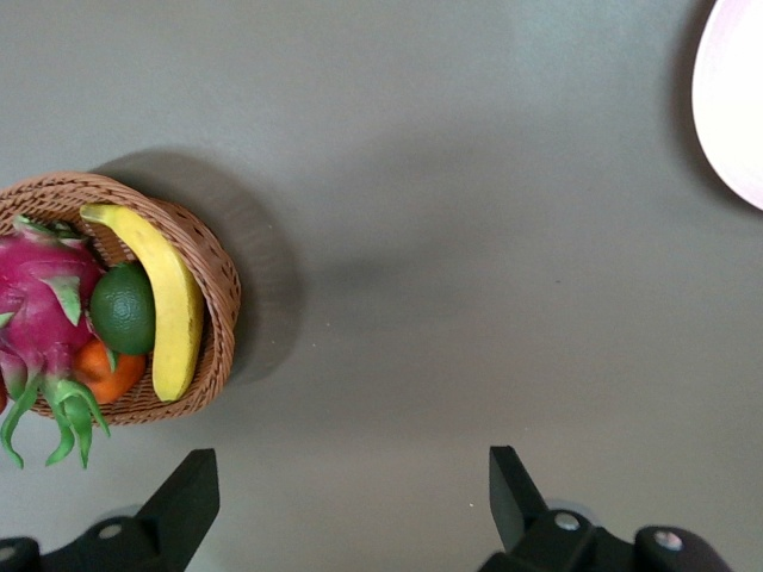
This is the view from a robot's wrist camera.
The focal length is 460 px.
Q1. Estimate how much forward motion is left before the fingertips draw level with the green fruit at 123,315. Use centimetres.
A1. Approx. 24.2 centimetres.

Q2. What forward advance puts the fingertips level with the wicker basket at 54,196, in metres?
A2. It's 0.241 metres.

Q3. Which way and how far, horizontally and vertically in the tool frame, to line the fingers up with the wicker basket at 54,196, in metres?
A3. To line the gripper up with the wicker basket at 54,196 in its own frame, it should move 0.267 metres to the left and 0.111 metres up.

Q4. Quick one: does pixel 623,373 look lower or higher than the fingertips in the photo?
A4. Pixel 623,373 is higher in the photo.

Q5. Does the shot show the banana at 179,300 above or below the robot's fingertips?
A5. The banana at 179,300 appears above the robot's fingertips in the shot.

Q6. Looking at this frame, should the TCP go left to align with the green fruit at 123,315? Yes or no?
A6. yes

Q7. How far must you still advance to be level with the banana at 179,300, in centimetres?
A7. The banana at 179,300 is 24.3 centimetres ahead.

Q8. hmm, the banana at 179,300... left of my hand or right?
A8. Pretty sure it's left.

